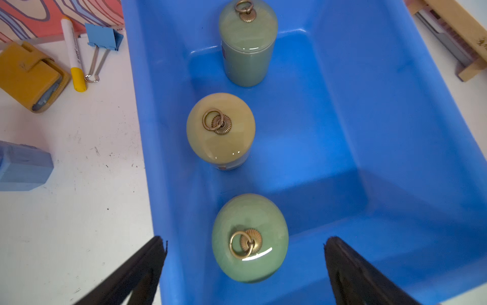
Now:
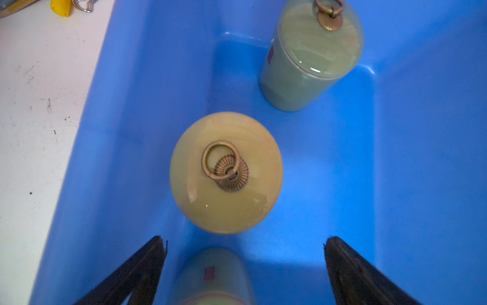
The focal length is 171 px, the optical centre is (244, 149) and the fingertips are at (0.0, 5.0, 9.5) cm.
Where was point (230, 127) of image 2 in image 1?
[212, 101]
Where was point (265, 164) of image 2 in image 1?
[239, 113]
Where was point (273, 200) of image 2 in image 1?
[251, 134]
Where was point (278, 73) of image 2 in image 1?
[233, 62]
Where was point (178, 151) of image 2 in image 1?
[188, 126]
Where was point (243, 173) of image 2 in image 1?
[228, 121]
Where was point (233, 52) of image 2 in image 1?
[201, 62]
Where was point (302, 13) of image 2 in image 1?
[231, 19]
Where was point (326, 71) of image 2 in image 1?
[262, 45]
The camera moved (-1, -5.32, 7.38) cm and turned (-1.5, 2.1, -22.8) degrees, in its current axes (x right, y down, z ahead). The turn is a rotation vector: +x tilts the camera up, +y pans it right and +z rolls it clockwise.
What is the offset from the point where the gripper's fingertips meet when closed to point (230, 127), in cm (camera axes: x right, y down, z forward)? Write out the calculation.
In image 1: (212, 101)
Lens distortion: small
Without the rotation = (212, 101) rotated by (1.5, -2.1, 22.8) degrees = (228, 86)
Disparity in y = 86 - 127 = -41 px
Pixels from centre = 86 - 149 = -63 px
Depth = (focal length * move down - pixels from centre * move ahead) / disparity = (171 * (-5.32) - (-63) * 7.38) / (-41) = (-909.72 - (-464.94)) / (-41) = -444.78 / (-41) = 10.8 cm
Right of the camera = (x - centre x) * depth / focal length = (230 - 244) * 10.8 / 171 = -0.9 cm
Down from the camera = (y - centre y) * depth / focal length = (127 - 149) * 10.8 / 171 = -1.4 cm
From the fingertips = (right, down, depth) - fingertips = (-0.9, -1.4, 10.8) - (0.0, 5.0, 9.5) = (-0.9, -6.4, 1.3) cm
If I closed now, would that point be between the fingertips? no
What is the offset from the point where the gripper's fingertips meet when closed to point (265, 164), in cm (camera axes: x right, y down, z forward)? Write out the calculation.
In image 1: (239, 113)
Lens distortion: small, but non-square pixels can throw off triangulation
Depth by eye ~ 11.6 cm
Right of the camera = (x - centre x) * depth / focal length = (265 - 244) * 11.6 / 171 = 1.4 cm
Down from the camera = (y - centre y) * depth / focal length = (164 - 149) * 11.6 / 171 = 1.0 cm
From the fingertips = (right, down, depth) - fingertips = (1.4, 1.0, 11.6) - (0.0, 5.0, 9.5) = (1.4, -4.0, 2.1) cm
If I closed now, would that point be between the fingertips? no
